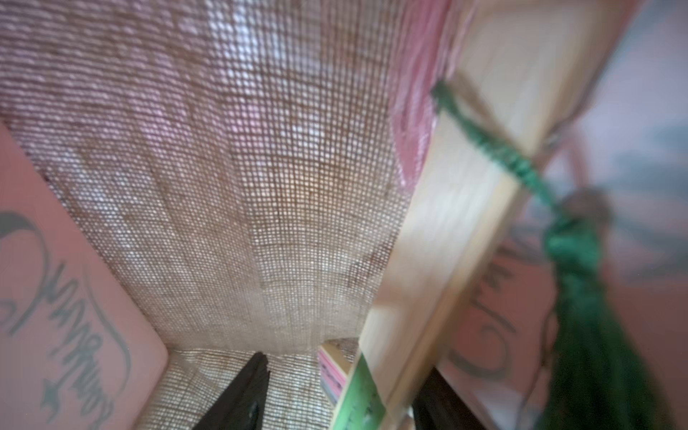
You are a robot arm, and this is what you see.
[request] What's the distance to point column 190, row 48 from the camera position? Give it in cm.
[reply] ~6.3 cm
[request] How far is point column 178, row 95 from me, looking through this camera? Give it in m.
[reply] ~0.070 m
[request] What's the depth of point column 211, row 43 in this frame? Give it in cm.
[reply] ~6.2 cm
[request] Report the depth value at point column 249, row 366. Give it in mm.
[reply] ~84 mm
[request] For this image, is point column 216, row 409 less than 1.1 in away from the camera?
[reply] no
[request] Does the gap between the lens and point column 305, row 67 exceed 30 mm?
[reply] yes
